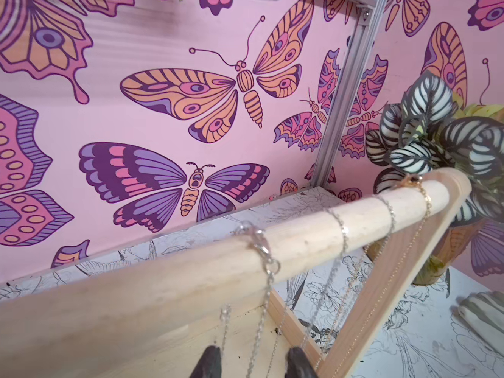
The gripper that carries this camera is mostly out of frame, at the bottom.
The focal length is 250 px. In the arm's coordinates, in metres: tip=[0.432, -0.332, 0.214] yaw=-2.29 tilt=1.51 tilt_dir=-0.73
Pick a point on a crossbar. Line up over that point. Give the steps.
Crossbar: pixel (139, 293)
Spot straight below the gripper: (255, 360)
Error right in the image ≈ -0.033 m
Error up in the image ≈ -0.016 m (measured parallel to the ground, though from here the point appears above the landing spot)
Image right, in the arm's axes = (cos(yaw), sin(yaw)) = (cos(-2.29), sin(-2.29)) = (-0.659, -0.752)
Image up, in the arm's axes = (-sin(yaw), cos(yaw)) = (0.752, -0.659)
Move = error right × image right + error up × image up = -0.033 × (-0.659, -0.752) + (-0.016) × (0.752, -0.659) = (0.010, 0.035) m
New position = tip + move = (0.432, -0.332) + (0.010, 0.035) = (0.442, -0.297) m
Distance to move = √(0.010² + 0.035²) = 0.036 m
Lined up before moving (within 0.02 m)? 0.036 ≥ 0.02, so no
